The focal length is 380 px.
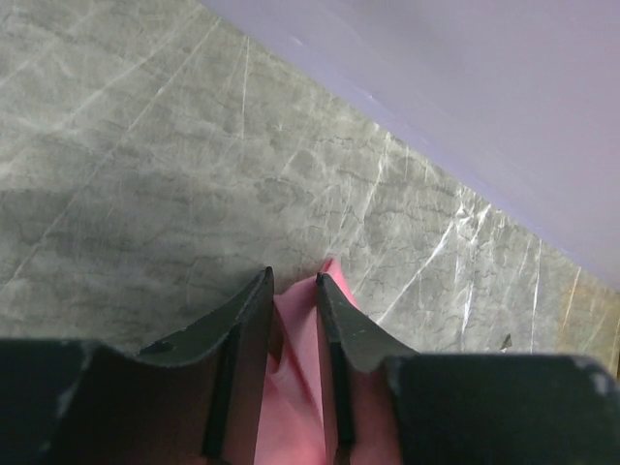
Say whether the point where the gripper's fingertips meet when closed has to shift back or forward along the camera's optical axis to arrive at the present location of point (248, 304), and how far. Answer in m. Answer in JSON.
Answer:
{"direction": "back", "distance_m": 0.042}

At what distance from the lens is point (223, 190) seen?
0.469 ft

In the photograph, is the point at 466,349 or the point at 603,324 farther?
the point at 603,324

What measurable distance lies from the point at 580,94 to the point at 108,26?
0.571 ft

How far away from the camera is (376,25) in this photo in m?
0.142

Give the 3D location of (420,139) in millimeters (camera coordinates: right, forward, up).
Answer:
(62, 209, 53)

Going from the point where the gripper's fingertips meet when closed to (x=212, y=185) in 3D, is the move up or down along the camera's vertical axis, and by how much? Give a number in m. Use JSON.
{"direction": "up", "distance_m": 0.036}

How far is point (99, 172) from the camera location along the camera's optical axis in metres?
0.118

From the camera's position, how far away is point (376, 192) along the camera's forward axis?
19.2cm

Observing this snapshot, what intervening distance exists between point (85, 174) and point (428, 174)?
172mm

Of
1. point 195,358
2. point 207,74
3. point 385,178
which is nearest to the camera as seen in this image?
point 195,358

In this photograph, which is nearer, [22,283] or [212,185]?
[22,283]

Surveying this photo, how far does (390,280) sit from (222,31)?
0.455 ft

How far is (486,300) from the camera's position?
258 mm

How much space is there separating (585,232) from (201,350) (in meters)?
0.323

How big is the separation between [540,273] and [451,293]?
0.125 metres

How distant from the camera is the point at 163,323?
0.130 meters

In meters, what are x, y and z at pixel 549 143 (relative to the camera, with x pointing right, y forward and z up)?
(0.121, 0.188, 0.046)

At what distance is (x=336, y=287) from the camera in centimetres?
12.3

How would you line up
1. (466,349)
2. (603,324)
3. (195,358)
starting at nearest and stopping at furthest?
(195,358) < (466,349) < (603,324)

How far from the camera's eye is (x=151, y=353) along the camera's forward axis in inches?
2.79

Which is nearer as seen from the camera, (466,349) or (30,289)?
(30,289)

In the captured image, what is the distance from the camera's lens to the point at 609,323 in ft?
1.363

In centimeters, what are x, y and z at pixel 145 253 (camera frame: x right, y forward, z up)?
(-5.5, 12.7, -0.6)

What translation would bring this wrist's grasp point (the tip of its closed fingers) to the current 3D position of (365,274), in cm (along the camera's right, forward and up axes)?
(3.4, 3.9, -0.2)

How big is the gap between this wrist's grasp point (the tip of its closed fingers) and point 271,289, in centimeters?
0.9

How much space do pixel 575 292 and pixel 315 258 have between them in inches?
12.36
